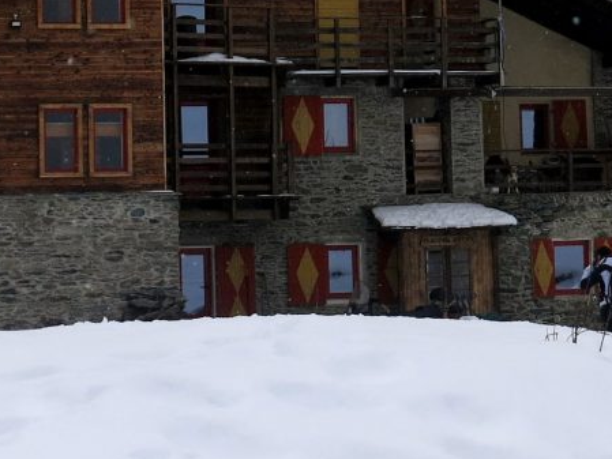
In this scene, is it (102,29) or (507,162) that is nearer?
(102,29)

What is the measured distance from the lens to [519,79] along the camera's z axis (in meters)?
28.9

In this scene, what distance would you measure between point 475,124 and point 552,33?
3.54 metres

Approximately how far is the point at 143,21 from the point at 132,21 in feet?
0.61

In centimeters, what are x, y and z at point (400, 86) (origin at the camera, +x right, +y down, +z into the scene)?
(178, -271, 2649)

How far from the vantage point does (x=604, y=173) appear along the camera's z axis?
2844 cm

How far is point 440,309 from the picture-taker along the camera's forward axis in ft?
80.4

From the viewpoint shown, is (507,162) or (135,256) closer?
(135,256)

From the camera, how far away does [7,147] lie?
22662mm

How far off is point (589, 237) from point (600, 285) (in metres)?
3.94

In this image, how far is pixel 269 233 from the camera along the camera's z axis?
85.5ft

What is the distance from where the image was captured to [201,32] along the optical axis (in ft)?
84.1

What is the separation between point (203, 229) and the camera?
25.7 metres

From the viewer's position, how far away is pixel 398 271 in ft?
86.2

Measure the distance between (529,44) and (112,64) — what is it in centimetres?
974

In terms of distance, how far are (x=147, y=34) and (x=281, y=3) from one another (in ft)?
12.9

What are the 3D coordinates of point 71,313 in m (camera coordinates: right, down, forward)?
(-3.79, 1.37, 22.46)

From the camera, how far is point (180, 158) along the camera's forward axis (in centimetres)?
2504

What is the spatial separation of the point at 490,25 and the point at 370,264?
17.4 ft

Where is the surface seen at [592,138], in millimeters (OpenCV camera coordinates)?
(5899, -1900, 29360)
